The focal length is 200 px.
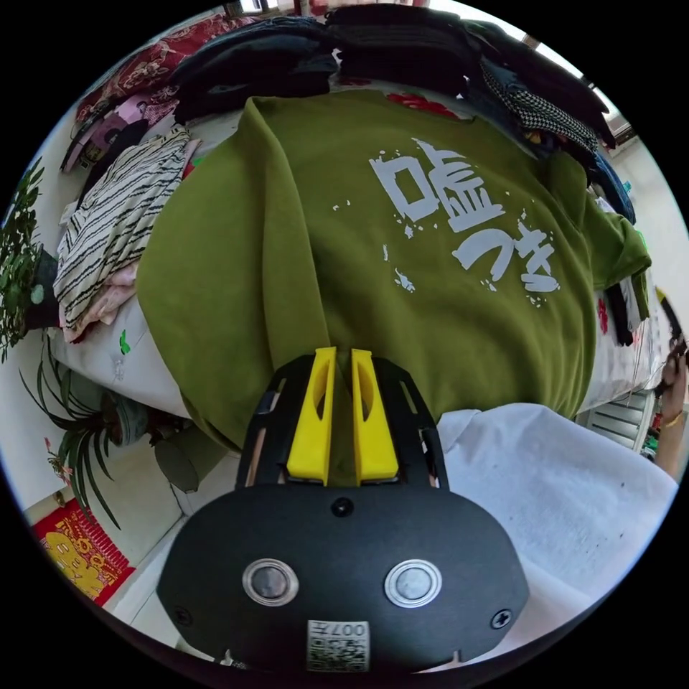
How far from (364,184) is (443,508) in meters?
0.265

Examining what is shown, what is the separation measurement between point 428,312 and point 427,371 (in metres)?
0.058

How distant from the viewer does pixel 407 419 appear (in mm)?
79

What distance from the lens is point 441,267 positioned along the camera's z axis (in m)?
0.190

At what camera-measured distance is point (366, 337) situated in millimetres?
177

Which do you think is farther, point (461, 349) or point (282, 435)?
point (461, 349)

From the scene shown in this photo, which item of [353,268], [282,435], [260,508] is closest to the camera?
[260,508]

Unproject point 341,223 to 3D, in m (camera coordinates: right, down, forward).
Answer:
(-0.005, -0.126, 0.180)

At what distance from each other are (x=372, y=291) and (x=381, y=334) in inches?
1.52

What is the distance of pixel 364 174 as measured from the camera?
17.8 cm

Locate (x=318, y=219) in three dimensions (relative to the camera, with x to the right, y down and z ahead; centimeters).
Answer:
(-2.8, -13.1, 17.8)

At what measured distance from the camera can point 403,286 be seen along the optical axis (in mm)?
187

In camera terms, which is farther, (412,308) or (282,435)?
(412,308)

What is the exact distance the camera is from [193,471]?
20.97 inches

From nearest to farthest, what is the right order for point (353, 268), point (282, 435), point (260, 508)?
point (260, 508) → point (282, 435) → point (353, 268)

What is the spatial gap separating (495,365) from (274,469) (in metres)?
0.232

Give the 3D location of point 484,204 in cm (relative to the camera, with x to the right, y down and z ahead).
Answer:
(17.4, -18.4, 17.9)

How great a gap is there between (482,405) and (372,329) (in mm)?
145

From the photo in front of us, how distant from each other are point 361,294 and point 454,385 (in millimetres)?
128

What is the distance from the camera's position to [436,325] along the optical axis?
190mm

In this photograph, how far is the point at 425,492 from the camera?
0.048 metres

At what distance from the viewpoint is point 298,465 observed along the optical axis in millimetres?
61

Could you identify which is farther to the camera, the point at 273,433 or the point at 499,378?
the point at 499,378
